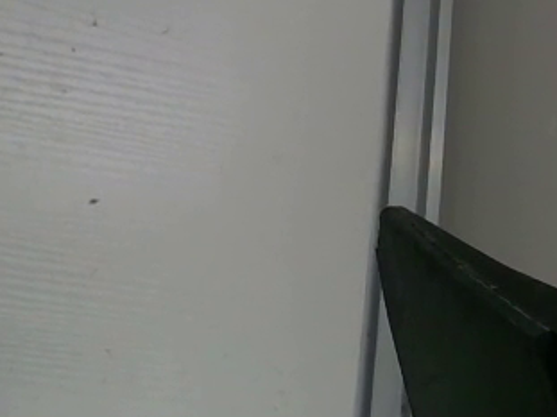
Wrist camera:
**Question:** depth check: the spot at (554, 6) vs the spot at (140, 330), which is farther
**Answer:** The spot at (554, 6) is further.

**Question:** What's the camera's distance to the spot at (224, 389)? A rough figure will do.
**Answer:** Estimated at 36 cm.

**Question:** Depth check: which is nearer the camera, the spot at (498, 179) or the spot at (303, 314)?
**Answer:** Should be the spot at (303, 314).

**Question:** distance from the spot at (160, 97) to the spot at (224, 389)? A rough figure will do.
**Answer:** About 15 cm, straight-line.

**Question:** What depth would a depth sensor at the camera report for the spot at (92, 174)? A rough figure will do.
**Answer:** I'd say 33 cm.

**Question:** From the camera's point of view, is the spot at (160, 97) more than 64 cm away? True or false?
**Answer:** false

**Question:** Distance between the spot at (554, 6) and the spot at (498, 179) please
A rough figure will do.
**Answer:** It's about 11 cm.

